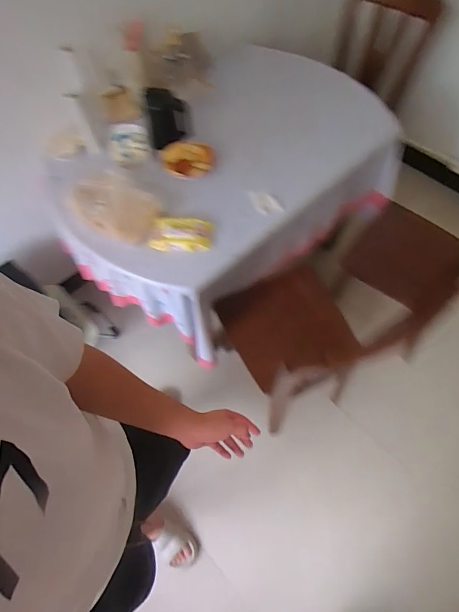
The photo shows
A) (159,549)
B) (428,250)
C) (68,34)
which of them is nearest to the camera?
(68,34)

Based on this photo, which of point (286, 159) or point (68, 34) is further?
point (286, 159)

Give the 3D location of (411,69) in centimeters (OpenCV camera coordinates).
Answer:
(83.9, -109.3, 160.8)

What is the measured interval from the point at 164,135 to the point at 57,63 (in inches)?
14.21

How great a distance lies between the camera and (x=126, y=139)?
111.4 cm

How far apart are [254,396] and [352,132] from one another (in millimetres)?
1251

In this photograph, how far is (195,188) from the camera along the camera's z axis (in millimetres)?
1127

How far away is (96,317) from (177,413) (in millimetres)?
1158

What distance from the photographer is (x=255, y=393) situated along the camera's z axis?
168.6cm

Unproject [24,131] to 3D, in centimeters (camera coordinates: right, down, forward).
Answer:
(-66.0, -56.0, 111.4)

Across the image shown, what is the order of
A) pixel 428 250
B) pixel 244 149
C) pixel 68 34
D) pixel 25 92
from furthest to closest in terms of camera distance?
pixel 428 250 > pixel 244 149 > pixel 25 92 > pixel 68 34

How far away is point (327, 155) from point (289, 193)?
0.728 ft

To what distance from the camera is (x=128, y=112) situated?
3.925ft

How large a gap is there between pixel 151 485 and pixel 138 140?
1.004 metres

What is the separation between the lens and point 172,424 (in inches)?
23.18

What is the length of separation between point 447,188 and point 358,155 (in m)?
0.710

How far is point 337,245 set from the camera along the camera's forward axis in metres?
1.853

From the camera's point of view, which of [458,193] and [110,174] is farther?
[458,193]

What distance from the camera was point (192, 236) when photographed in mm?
1016

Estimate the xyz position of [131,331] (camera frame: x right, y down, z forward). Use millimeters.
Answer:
(-462, 121, 1631)

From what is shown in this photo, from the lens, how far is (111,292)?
1.149 m

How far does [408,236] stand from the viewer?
1643 millimetres

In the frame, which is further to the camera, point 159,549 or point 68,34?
point 159,549
